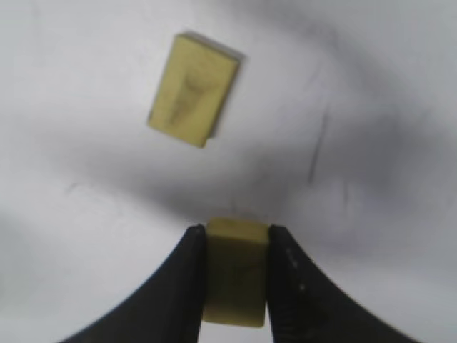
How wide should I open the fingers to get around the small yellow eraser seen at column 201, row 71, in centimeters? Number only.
1.9
